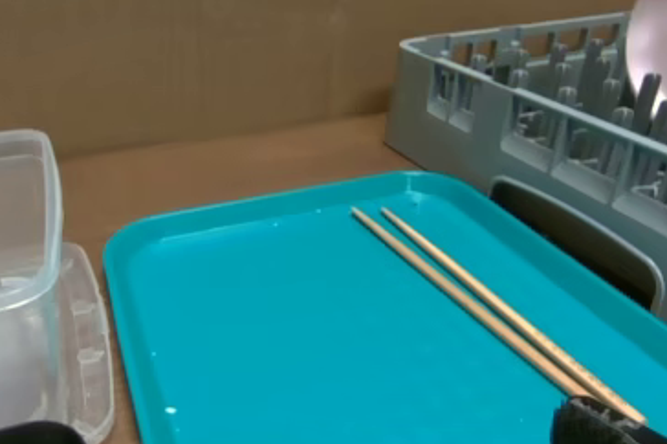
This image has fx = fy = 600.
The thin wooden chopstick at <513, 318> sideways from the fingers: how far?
0.151 m right.
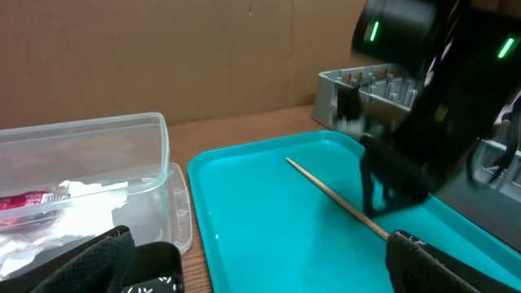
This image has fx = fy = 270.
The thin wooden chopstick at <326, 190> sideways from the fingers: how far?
0.095 m right.
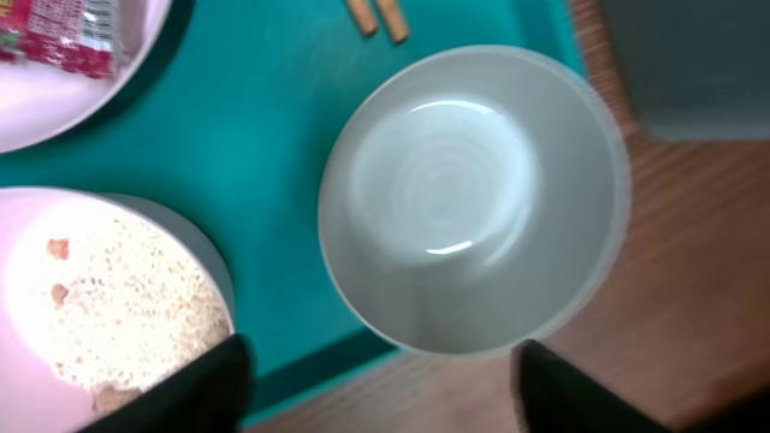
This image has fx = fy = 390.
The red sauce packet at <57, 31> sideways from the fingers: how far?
0.119 m left.
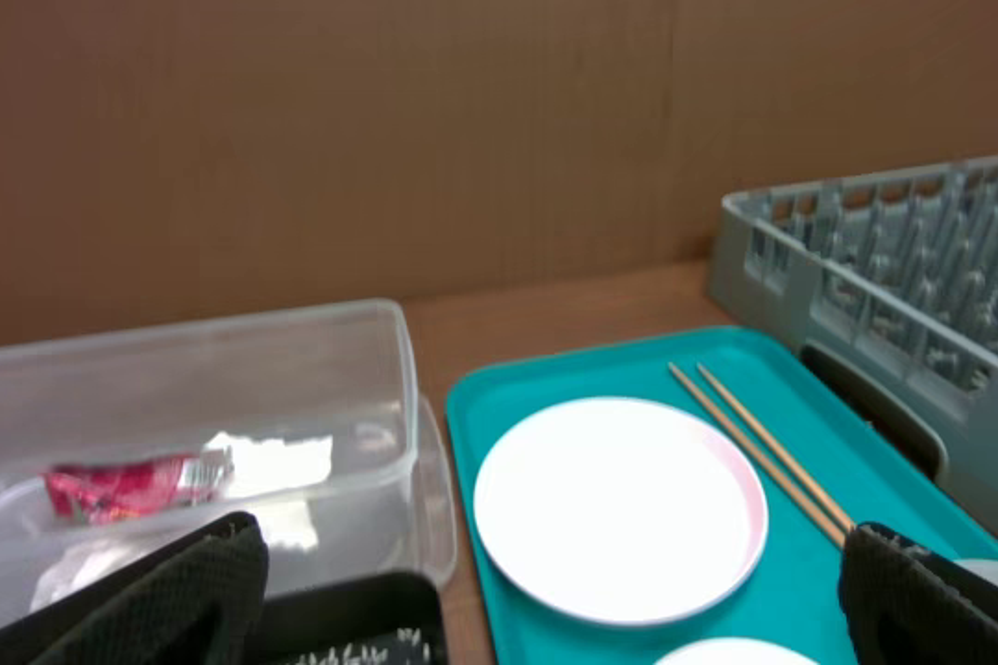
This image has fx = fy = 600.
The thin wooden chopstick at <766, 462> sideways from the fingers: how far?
0.151 m right.
